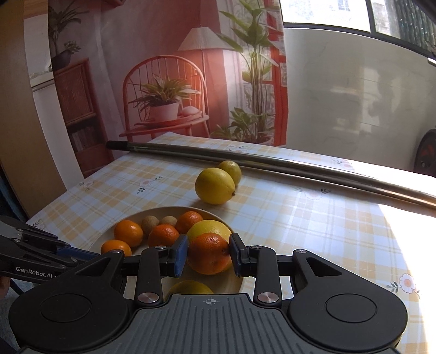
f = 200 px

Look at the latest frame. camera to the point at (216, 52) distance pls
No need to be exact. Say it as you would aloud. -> eighty-four centimetres
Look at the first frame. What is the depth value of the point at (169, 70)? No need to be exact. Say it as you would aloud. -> eighty-four centimetres
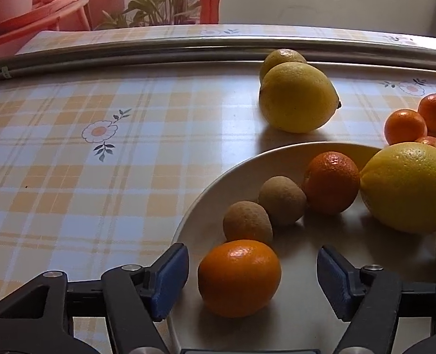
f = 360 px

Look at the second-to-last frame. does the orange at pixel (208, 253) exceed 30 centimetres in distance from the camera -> no
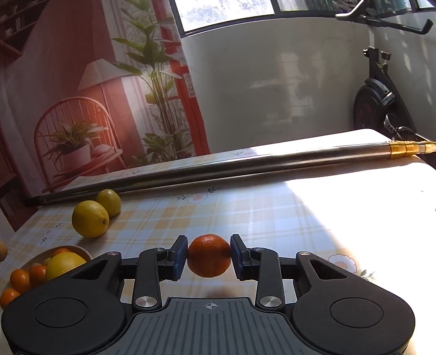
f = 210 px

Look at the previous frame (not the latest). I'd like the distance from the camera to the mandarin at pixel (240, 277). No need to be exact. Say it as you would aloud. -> fourteen centimetres
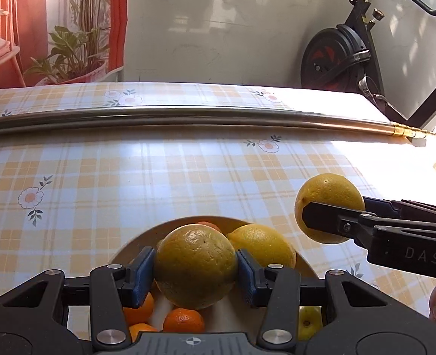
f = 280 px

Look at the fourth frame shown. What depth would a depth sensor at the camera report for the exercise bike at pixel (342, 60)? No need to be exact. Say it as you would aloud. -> one hundred sixteen centimetres
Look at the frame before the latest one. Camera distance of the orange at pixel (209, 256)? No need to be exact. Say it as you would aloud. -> thirteen centimetres
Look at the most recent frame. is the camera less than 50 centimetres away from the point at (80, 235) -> yes
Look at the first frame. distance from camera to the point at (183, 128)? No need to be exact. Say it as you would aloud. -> one hundred centimetres
